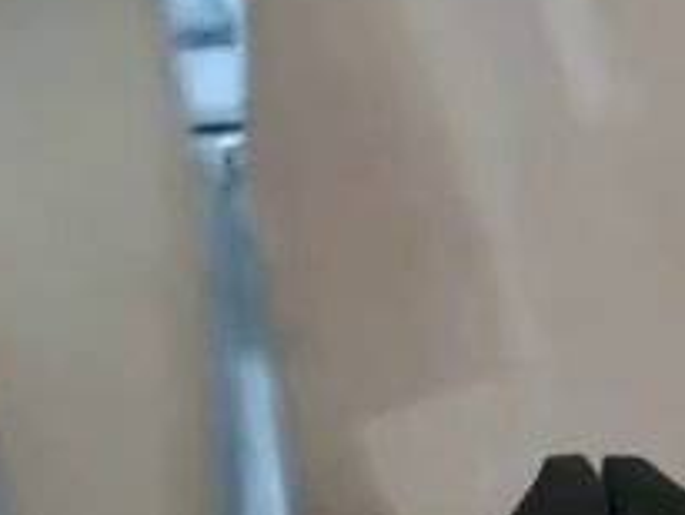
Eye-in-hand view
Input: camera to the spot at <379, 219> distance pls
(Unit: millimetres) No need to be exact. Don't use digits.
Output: two hundred seventy-nine millimetres
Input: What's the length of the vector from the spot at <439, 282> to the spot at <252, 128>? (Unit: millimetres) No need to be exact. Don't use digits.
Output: sixty millimetres
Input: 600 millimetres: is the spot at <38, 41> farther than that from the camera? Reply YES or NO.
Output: NO
